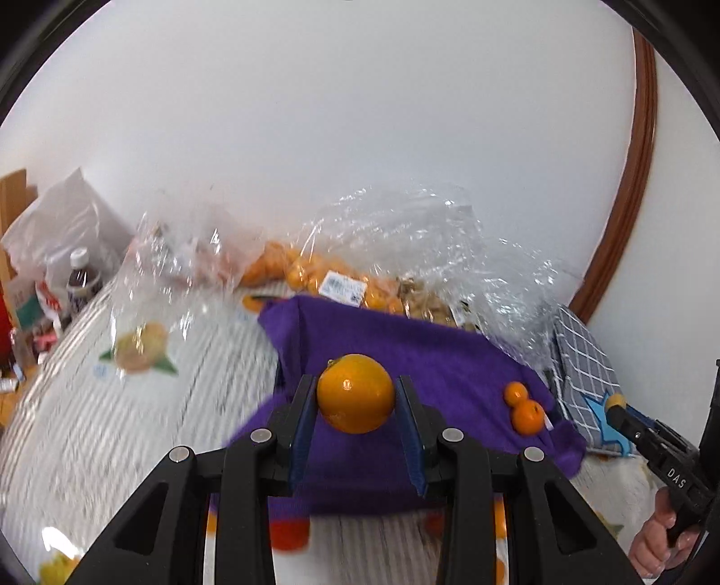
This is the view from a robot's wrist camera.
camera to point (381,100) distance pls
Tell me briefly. The depth is 332 millimetres.
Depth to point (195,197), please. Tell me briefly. Close to 377 millimetres.
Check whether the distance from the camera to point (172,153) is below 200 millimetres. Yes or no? no
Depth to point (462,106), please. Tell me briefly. 341 millimetres.
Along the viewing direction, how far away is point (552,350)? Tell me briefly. About 387 millimetres.
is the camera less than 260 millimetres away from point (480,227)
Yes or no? no
